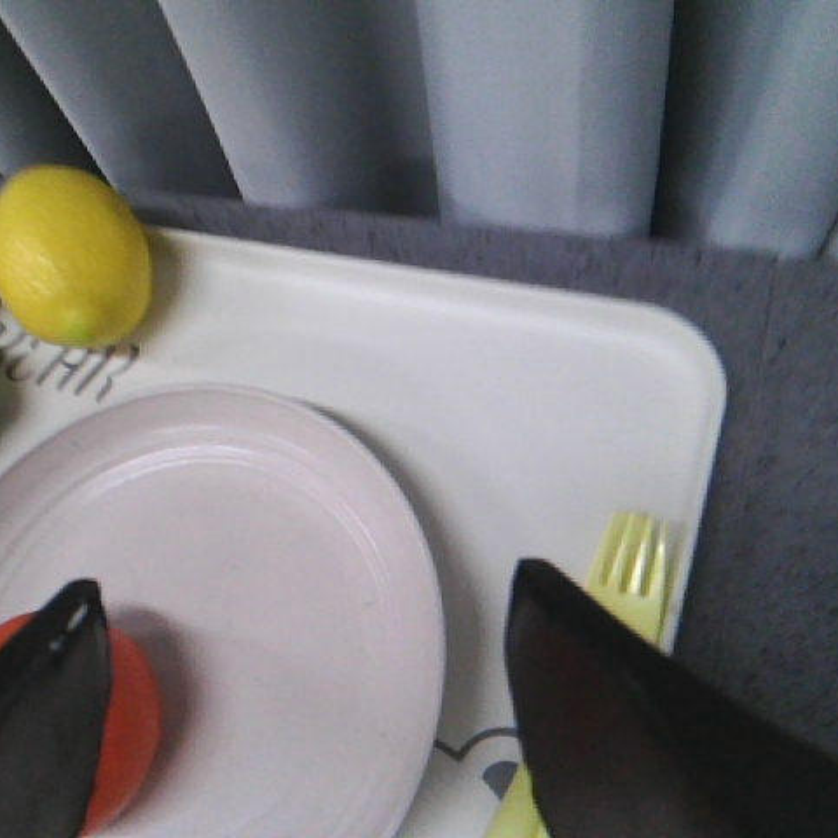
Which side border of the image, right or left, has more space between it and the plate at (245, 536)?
right
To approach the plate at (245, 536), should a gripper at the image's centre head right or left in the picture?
left
